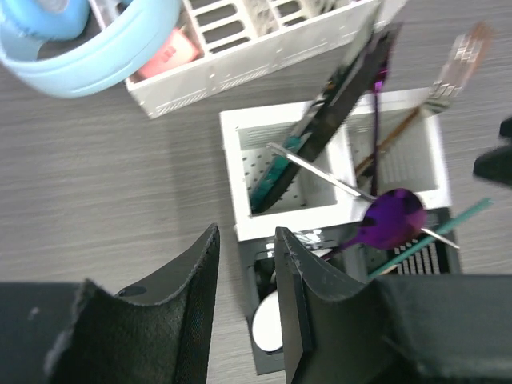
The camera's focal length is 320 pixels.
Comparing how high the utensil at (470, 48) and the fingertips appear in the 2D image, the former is higher.
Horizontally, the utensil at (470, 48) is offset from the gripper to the right.
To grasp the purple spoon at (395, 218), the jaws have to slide right.
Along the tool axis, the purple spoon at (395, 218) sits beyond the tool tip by 0.047m.
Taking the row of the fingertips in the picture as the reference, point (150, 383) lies below it.
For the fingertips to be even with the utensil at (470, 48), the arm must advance 0.150m.
